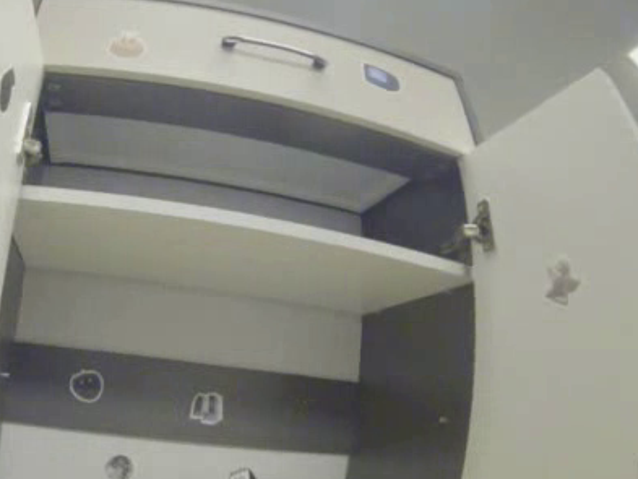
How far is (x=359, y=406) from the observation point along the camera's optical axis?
753mm

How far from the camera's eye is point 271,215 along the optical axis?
2.614ft

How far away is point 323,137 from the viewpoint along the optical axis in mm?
623

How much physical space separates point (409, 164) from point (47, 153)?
0.482m

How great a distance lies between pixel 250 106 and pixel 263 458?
51.8cm

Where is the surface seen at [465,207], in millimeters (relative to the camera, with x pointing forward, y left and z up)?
(622, -183, 53)

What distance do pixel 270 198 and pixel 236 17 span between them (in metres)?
0.327

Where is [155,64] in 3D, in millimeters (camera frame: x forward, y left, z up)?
(505, 146, 214)

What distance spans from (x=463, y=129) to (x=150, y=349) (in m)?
0.545

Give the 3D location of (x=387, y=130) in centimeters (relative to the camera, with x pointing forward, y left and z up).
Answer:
(59.8, -8.9, 14.3)

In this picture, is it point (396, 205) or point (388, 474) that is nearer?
point (388, 474)

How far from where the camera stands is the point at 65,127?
1.923 feet

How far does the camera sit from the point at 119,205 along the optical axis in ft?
1.477

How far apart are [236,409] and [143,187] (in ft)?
1.266

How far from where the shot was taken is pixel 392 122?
1.969 ft

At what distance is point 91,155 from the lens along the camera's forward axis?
0.664 metres

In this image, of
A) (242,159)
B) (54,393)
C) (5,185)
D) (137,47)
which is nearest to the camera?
(5,185)

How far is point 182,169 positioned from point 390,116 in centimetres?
31.1

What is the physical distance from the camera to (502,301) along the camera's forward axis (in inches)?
20.86

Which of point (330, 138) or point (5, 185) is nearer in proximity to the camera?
point (5, 185)

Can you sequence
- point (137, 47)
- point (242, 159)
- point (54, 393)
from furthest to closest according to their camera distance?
point (242, 159) > point (54, 393) > point (137, 47)

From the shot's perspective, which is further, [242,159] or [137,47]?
[242,159]

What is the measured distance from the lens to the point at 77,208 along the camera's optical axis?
44.3 cm
